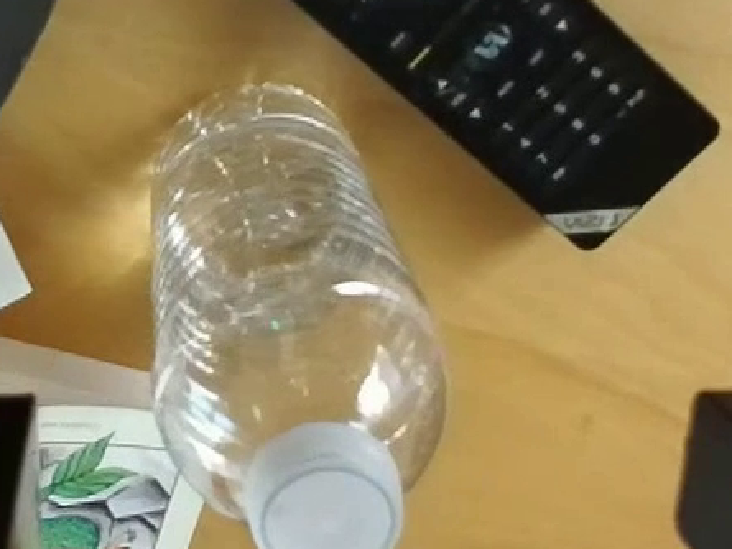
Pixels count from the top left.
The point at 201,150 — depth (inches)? Roughly 13 in from the viewpoint.
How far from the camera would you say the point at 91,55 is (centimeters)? About 37 cm from the camera.
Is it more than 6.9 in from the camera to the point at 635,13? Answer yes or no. yes
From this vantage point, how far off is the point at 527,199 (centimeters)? Roughly 38 cm.
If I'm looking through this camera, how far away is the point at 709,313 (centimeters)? The depth is 44 cm.
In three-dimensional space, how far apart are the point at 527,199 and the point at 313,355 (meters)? About 0.16 m, straight-line.
